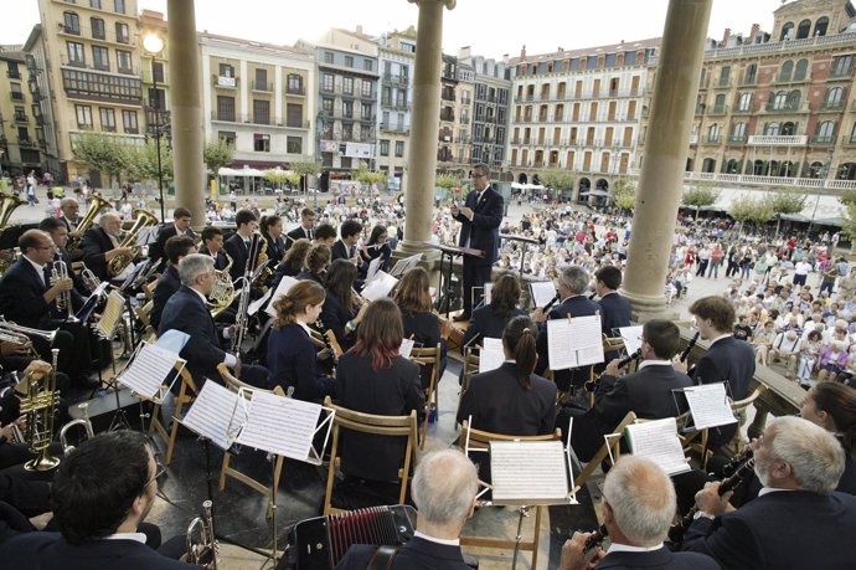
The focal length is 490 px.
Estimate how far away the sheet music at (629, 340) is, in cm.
445.3
